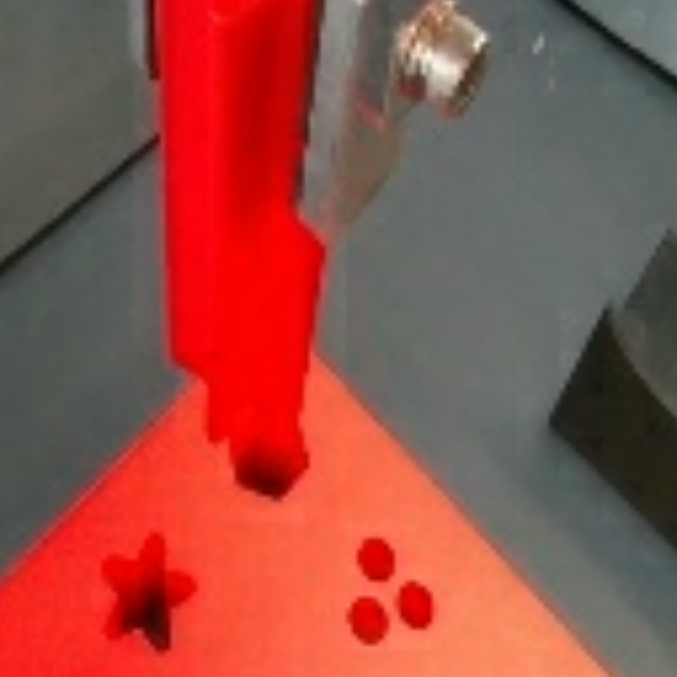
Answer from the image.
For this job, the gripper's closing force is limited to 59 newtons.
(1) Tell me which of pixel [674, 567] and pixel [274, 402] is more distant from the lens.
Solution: Pixel [674, 567].
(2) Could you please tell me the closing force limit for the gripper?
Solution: 59 newtons
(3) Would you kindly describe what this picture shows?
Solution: A long red part reaches down to a red-orange surface with shaped openings, with a metallic part beside it, a grey background and a dark blocky object at the right.
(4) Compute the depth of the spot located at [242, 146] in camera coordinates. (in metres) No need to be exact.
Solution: 0.14 m.
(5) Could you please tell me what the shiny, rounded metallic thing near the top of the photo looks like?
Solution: It looks like a metal screw or knob attached to a silvery metal part.
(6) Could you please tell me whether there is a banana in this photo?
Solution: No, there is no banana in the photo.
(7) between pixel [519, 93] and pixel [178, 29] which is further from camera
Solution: Pixel [519, 93].
